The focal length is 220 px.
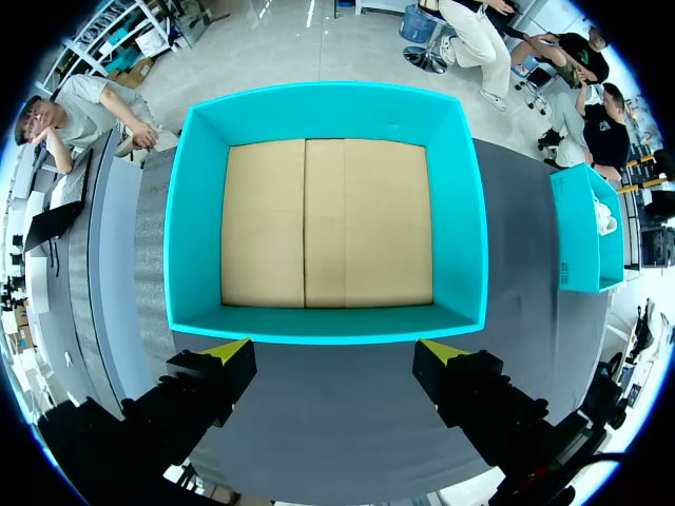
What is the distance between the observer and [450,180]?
10.68 inches

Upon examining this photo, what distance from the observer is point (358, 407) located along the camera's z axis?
0.344 m

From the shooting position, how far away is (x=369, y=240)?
13.49 inches

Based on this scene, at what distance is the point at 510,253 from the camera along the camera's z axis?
347mm

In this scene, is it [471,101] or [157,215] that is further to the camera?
[471,101]

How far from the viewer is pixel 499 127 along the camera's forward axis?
3.617ft

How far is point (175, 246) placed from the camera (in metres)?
0.221

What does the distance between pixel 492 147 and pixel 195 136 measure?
55.2cm

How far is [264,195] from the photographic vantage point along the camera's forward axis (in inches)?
13.43

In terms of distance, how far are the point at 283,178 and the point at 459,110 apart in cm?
28.7

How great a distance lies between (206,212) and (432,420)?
57.5 cm

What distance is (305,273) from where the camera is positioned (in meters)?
0.341

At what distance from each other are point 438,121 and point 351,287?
0.963ft

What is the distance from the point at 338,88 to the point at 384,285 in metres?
0.290

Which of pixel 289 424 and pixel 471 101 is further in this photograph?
pixel 471 101

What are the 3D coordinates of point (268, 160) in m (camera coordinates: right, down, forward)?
(-0.114, -0.166, 0.341)

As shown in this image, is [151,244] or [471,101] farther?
[471,101]

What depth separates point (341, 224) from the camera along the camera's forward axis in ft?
1.124

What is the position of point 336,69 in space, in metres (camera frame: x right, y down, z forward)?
(0.008, -1.211, 1.042)

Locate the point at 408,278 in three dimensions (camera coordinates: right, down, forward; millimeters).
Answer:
(117, 33, 342)

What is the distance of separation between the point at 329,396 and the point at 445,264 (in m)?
0.299
